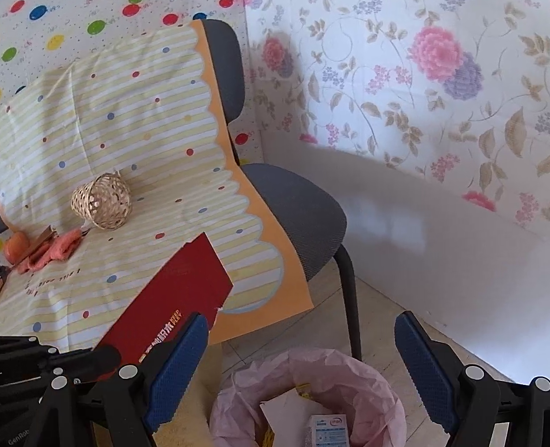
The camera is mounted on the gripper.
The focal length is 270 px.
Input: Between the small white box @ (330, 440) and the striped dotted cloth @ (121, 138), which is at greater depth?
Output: The striped dotted cloth
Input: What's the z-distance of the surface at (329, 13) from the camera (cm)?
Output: 49.0 cm
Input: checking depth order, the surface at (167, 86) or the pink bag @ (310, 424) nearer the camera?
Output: The pink bag @ (310, 424)
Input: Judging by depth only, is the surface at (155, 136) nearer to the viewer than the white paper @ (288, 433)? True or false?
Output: False
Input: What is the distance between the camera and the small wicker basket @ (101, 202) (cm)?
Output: 37.6 cm
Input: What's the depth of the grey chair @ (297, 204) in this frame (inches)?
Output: 14.5 in
